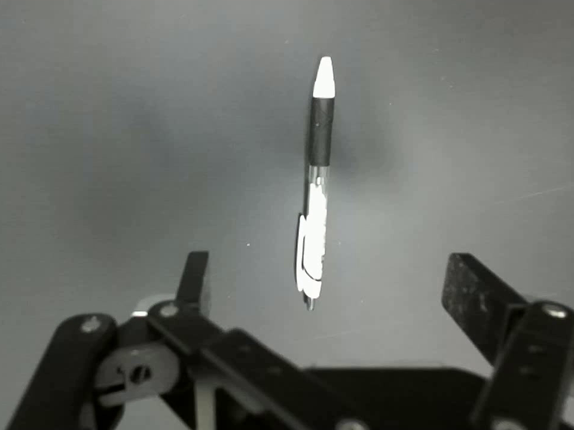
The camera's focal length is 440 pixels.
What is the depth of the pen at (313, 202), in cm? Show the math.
True size ≈ 14.0 cm
Opposite edges: (306, 305), (324, 56)
Size in pixels = sqrt((324 - 306)^2 + (305 - 56)^2) = 250 px
Depth = focal length * true size / size in pixels = 440 * 14.0 / 250 = 24.6 cm
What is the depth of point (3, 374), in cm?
27.8
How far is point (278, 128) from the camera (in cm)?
23.3
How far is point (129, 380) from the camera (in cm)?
11.2
